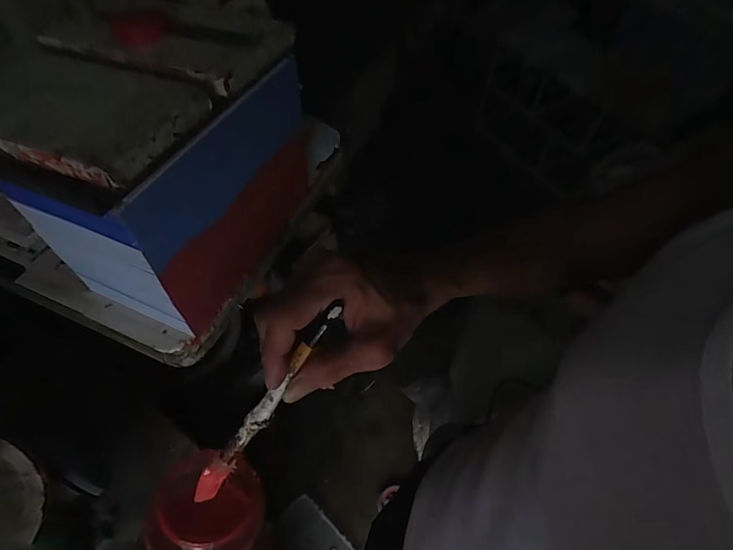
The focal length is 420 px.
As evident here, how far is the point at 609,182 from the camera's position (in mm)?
1309

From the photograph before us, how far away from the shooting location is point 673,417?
0.18 meters

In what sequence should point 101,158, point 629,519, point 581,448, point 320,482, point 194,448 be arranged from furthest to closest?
point 320,482
point 194,448
point 101,158
point 581,448
point 629,519

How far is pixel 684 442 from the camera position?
0.568 feet

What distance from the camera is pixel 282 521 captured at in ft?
4.08

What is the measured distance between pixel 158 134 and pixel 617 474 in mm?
462

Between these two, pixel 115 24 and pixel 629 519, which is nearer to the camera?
pixel 629 519

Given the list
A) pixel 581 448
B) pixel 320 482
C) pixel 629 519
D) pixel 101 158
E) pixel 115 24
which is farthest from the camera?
pixel 320 482

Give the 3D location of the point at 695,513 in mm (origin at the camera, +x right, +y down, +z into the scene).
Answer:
(127, 93, 159)

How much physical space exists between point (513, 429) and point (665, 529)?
0.16 metres

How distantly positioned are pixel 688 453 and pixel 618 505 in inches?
1.77

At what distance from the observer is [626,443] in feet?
0.66

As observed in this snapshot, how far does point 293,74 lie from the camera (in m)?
0.64

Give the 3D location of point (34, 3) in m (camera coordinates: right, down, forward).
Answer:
(-0.536, -0.436, 0.686)

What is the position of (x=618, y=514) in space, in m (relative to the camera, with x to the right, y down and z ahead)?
(0.118, 0.112, 0.192)

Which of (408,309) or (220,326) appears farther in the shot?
(220,326)

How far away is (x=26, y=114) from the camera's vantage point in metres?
0.42

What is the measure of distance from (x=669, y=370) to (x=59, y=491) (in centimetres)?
70.4

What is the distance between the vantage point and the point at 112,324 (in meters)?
0.64

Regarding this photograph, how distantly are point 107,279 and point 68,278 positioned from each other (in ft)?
0.49

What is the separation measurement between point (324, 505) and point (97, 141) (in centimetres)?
129.8

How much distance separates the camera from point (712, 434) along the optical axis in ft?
0.54
